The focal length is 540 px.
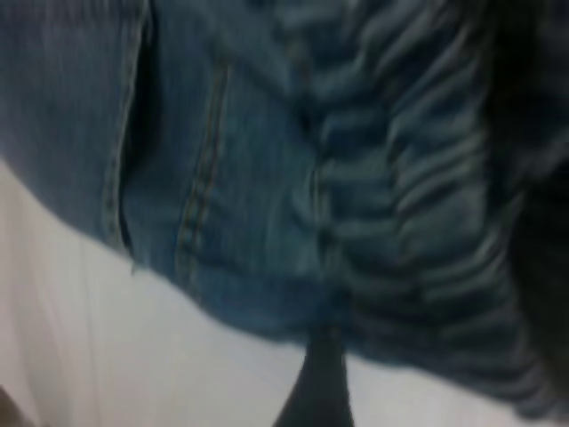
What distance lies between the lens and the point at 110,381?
1.457 ft

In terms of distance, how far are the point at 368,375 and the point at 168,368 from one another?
0.600 feet

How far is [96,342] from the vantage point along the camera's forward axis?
447 millimetres

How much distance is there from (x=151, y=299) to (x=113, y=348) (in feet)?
0.299

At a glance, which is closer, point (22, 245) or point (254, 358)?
point (254, 358)

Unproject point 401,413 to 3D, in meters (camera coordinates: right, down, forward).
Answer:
(0.050, 0.080, 0.222)

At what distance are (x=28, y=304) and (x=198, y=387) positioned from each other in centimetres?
29.0

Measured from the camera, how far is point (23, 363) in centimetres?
59.8

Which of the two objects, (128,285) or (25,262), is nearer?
(128,285)

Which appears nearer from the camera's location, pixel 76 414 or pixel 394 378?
pixel 394 378

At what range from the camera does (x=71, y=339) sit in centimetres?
48.5

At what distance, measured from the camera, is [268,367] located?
0.285 meters

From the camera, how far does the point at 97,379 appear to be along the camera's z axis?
462 millimetres

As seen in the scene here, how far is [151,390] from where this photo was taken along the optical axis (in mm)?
395

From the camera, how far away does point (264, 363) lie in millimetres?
286

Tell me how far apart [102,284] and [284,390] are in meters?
0.198

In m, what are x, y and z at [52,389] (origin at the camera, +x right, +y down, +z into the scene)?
(-0.227, 0.171, 0.547)

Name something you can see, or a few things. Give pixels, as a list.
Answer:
- waistband (410, 205)
